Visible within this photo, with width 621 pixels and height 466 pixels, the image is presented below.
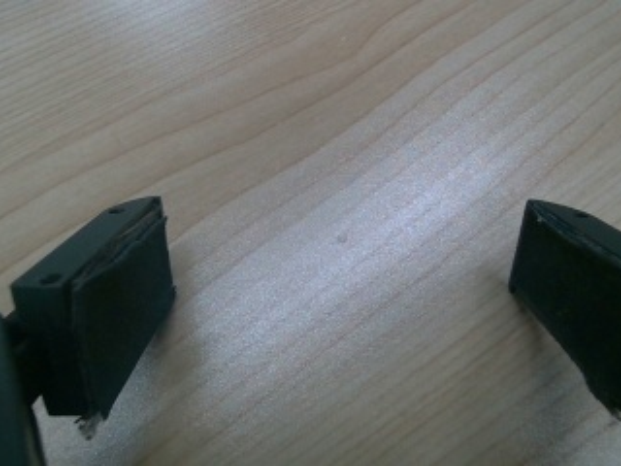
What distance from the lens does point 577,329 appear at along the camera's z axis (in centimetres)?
7.7

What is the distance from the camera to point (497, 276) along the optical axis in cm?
10.6

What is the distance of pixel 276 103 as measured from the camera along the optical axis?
0.412ft

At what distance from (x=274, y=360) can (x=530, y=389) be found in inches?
2.33

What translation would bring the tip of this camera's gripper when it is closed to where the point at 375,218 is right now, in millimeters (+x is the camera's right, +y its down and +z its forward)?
(6, -6, 0)

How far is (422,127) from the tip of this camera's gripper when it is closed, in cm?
4.2

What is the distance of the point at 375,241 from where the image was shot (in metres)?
0.11

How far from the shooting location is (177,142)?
120mm

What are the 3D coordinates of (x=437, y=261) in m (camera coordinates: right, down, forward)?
(0.033, 0.007, 0.107)

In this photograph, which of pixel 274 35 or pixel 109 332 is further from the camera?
pixel 274 35

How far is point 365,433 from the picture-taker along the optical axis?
0.09 metres

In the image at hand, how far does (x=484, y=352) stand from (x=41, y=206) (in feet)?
0.39

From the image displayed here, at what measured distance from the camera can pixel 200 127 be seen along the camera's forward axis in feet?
0.40

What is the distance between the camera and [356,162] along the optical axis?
11.8 centimetres

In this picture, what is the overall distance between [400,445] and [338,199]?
61 millimetres

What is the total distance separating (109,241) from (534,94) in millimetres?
126

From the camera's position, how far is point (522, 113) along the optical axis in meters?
0.13

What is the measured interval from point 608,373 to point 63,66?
159 mm

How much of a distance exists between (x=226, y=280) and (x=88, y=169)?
51 mm

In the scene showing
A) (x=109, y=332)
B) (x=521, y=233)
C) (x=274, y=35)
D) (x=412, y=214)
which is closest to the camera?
(x=109, y=332)

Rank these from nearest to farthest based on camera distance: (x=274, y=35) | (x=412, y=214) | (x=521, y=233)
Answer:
(x=521, y=233) → (x=412, y=214) → (x=274, y=35)

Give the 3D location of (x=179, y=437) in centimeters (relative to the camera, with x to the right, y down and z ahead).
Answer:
(-2.8, 4.4, 9.0)

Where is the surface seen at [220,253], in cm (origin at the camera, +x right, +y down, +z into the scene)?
(-2.3, 0.5, 10.7)

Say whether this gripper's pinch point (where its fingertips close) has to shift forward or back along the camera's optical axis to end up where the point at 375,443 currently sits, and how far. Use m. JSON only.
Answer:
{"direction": "back", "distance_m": 0.021}

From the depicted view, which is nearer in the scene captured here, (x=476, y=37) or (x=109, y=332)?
(x=109, y=332)

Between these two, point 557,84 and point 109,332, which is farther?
point 557,84

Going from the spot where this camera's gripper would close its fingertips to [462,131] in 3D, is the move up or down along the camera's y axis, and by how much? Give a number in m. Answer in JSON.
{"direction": "up", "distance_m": 0.032}
